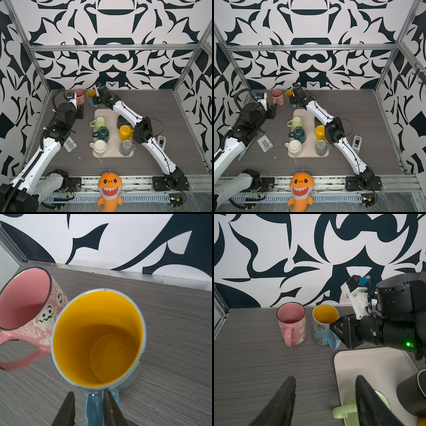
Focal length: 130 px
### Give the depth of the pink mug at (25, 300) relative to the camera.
About 0.185 m

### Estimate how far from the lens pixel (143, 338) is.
About 0.100 m

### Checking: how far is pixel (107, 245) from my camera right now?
About 0.275 m

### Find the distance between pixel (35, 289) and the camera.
About 0.183 m

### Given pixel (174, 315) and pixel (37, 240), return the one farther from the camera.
Pixel (37, 240)

